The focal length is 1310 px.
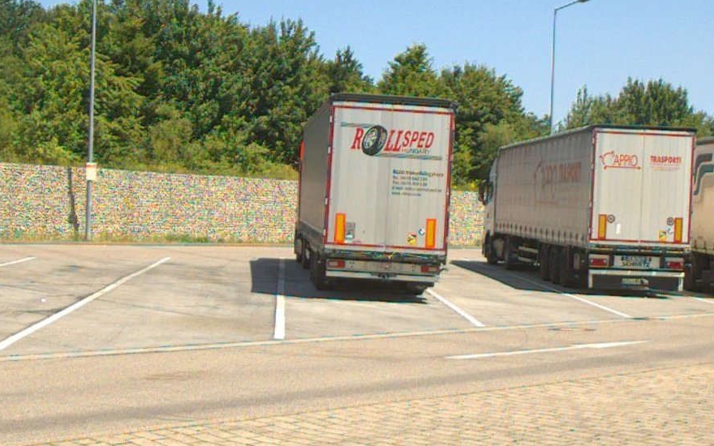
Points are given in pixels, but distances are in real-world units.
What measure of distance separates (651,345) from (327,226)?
9.49m

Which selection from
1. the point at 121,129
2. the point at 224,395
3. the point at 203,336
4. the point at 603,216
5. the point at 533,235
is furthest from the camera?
the point at 121,129

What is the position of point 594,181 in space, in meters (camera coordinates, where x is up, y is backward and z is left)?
(0.97, -32.38, -5.81)

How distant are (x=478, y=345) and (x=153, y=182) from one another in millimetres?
34371

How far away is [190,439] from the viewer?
28.0 ft

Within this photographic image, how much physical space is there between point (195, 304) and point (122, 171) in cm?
2695

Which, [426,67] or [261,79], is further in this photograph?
[426,67]

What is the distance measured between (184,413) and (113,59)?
4692 centimetres

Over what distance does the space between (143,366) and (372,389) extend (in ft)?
10.6

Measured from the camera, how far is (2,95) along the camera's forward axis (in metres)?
51.3

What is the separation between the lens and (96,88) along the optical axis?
5158 cm

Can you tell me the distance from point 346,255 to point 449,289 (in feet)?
17.4

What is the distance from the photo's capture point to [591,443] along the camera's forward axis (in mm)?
9104

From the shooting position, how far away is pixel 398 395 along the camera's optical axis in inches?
474

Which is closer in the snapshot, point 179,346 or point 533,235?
point 179,346

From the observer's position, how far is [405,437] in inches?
351

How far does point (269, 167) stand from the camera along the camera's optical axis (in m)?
58.6

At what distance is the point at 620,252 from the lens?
3254cm

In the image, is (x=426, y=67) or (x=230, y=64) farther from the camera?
(x=426, y=67)

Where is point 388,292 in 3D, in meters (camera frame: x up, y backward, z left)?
(-1.48, -29.41, -0.70)

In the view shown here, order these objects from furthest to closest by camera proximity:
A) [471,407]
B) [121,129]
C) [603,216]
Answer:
[121,129] → [603,216] → [471,407]

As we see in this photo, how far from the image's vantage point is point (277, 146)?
59.1 m

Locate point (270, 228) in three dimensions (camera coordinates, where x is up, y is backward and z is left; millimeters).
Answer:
(-221, -55167, 3652)
